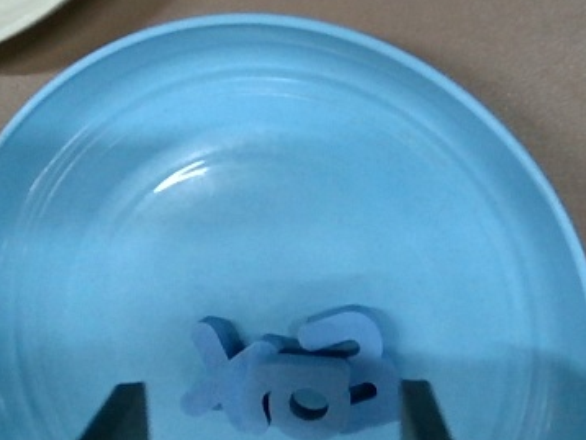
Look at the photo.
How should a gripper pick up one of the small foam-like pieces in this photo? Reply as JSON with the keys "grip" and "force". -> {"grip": "pinch one piece by its opposite sides", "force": "gentle"}
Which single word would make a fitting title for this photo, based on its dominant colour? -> Blue
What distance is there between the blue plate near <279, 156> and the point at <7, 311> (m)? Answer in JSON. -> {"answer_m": 0.10}
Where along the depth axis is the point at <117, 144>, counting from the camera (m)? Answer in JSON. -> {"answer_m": 0.19}
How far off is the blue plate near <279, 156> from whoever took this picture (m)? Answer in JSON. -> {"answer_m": 0.19}
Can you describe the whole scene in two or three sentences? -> A round, light blue dish rests on a brown surface, with a small cluster of darker blue, letter-like pieces near the bottom of the view. Two dark gripper tips show at the lower edge, on either side of the cluster. Part of a pale, curved object is visible in the top left corner.
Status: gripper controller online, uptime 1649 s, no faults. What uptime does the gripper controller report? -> The gripper controller reports an uptime of 1649 s.
